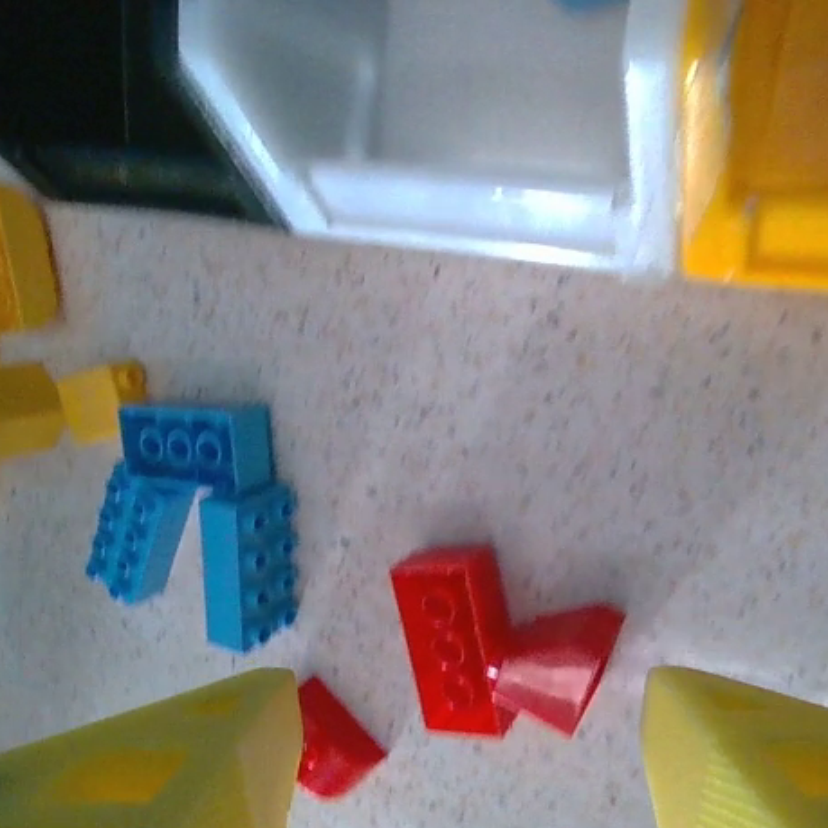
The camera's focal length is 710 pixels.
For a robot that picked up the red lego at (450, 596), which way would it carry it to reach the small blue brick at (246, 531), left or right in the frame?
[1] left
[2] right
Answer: [1] left
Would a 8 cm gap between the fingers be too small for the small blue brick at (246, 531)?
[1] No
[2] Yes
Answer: [1] No
